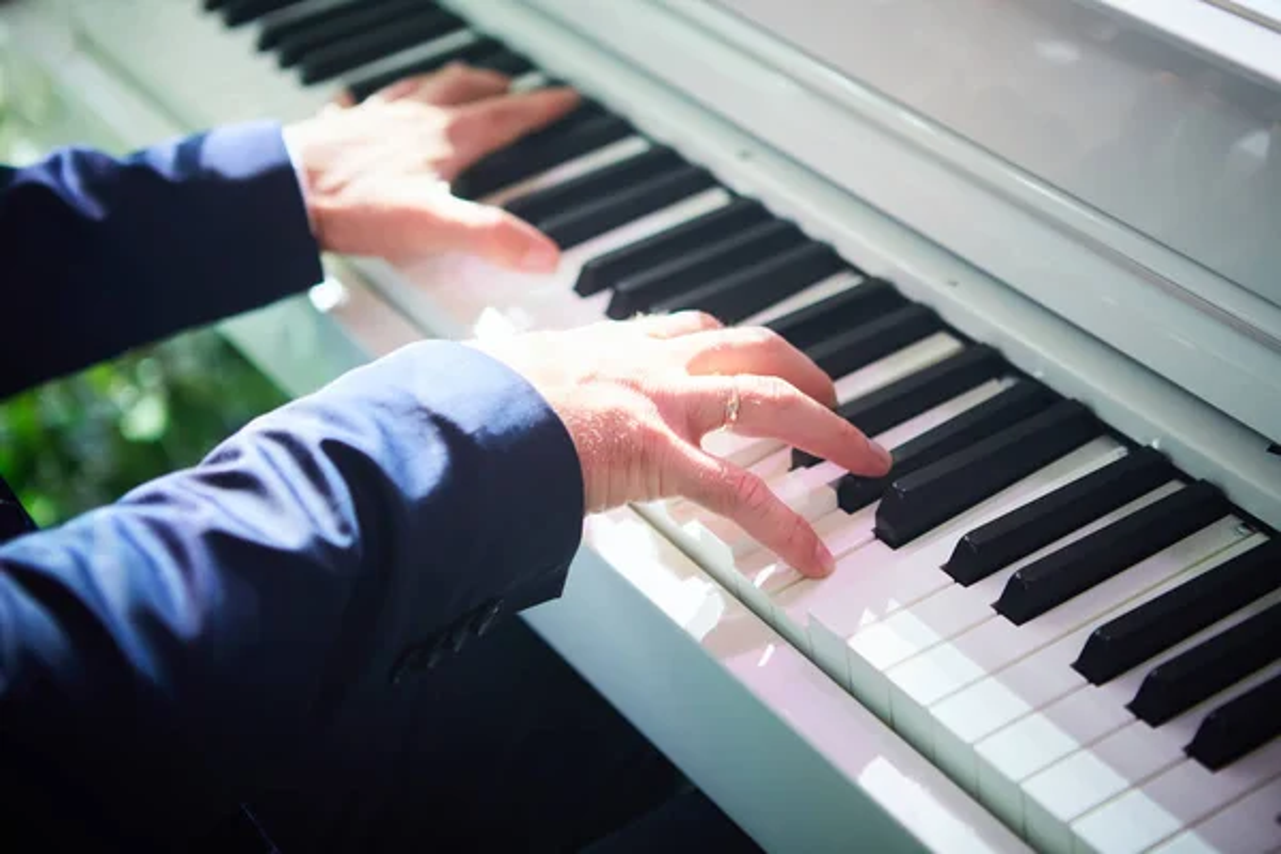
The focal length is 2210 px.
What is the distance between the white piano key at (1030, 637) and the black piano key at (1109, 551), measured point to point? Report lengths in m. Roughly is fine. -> It's about 0.05 meters.
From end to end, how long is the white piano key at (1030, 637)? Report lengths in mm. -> Somewhere around 138 millimeters.
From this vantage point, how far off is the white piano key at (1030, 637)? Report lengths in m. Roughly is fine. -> Around 0.78 meters.
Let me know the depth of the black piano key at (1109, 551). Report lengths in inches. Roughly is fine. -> The camera is 32 inches from the black piano key at (1109, 551).
